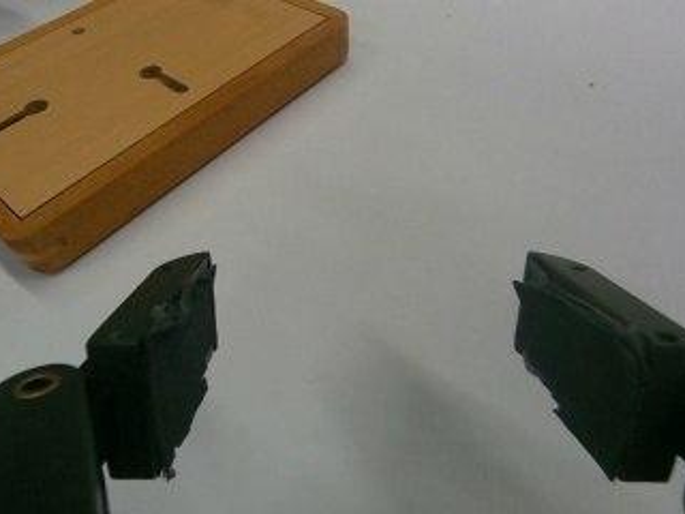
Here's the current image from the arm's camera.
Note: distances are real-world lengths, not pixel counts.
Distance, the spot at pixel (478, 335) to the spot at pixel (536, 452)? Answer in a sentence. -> The actual distance between the spot at pixel (478, 335) and the spot at pixel (536, 452) is close to 35 mm.
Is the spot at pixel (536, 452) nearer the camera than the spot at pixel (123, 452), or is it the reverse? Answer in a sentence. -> Of the spot at pixel (123, 452) and the spot at pixel (536, 452), the one nearer the lens is the spot at pixel (123, 452).
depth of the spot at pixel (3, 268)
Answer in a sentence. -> The spot at pixel (3, 268) appears at a camera distance of 162 mm.
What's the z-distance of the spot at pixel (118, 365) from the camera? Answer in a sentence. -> Relative to the camera, the spot at pixel (118, 365) sits at a depth of 64 mm.
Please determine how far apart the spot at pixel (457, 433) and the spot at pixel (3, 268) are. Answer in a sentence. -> In the real scene, the spot at pixel (457, 433) and the spot at pixel (3, 268) are separated by 163 mm, point to point.
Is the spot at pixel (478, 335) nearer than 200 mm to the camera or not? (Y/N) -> Y.
